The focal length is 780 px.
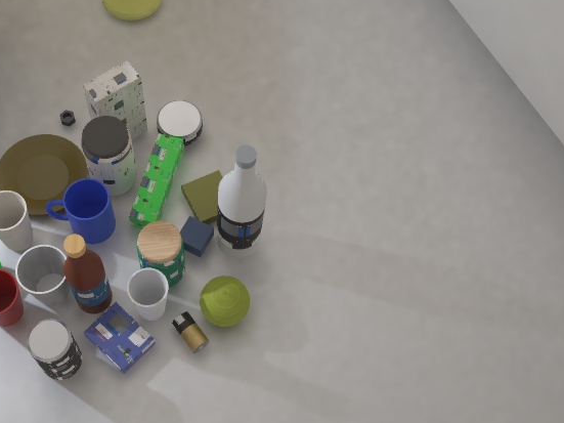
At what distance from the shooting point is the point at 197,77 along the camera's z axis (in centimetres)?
150.8

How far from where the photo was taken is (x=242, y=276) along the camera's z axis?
1340 millimetres

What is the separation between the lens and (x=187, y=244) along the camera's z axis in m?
1.321

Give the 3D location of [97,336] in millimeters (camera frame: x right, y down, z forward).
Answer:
(-298, 202, 1245)

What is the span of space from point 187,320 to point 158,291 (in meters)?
0.071

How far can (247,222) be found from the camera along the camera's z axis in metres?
1.222

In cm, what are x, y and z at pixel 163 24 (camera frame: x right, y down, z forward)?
(-24.1, -38.0, 155.6)

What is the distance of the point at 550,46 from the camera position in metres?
1.431

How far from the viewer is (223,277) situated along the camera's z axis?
1270 mm

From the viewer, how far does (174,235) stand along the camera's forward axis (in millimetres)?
1225

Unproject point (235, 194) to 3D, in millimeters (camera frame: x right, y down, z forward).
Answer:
(-70, -26, 1164)

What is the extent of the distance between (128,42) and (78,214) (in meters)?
0.388

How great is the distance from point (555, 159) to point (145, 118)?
0.771m

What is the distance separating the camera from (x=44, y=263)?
127.4 centimetres

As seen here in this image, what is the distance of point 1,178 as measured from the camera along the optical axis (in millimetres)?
1361
